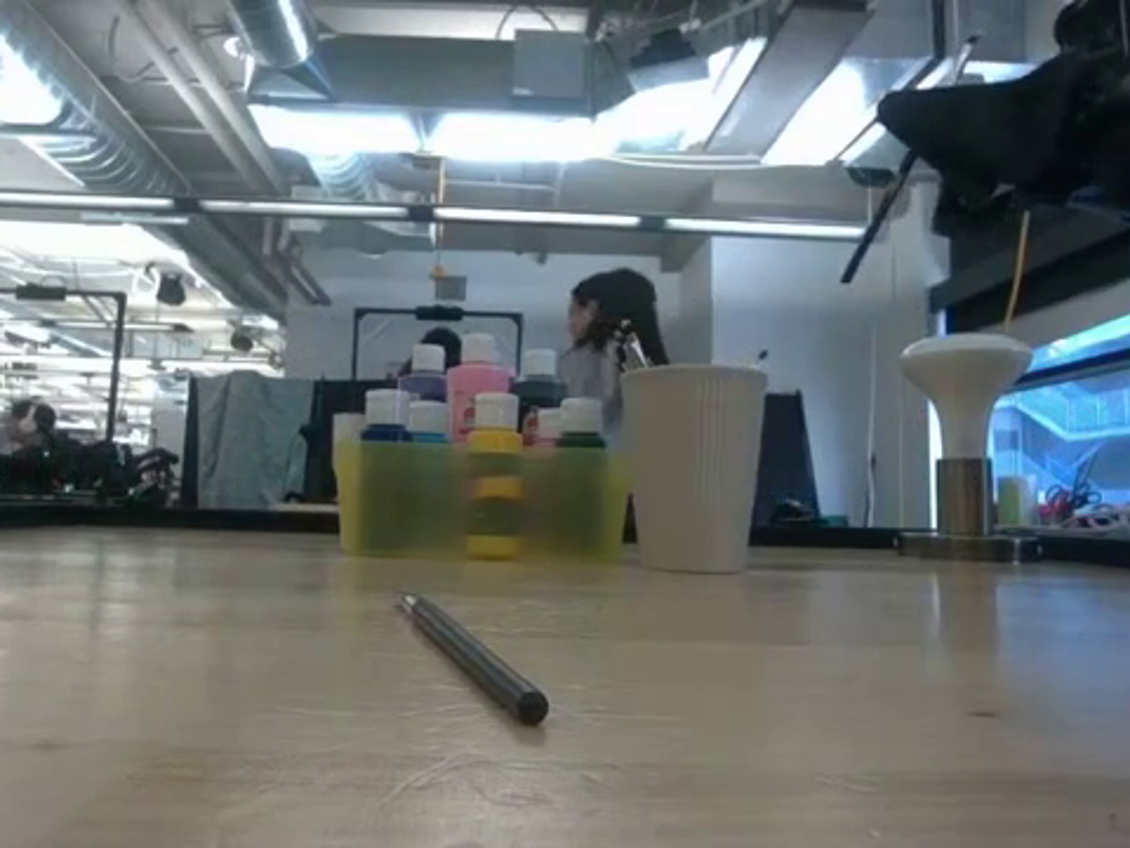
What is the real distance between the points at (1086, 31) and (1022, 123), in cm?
7.0
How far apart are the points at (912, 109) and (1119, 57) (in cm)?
9.5
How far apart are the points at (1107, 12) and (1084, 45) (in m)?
0.020
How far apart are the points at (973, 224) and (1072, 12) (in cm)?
11.1
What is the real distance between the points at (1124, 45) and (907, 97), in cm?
9.7
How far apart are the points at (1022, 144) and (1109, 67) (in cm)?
6.6
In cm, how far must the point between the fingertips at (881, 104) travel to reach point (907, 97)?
1.2
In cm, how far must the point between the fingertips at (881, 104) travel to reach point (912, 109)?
1.6
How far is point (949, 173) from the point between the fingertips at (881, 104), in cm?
5.2
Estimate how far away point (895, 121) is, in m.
0.390
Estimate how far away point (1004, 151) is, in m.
0.367
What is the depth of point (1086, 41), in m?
0.390
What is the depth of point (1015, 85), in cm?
36.7
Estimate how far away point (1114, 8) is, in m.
0.369
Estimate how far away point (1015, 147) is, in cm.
36.6
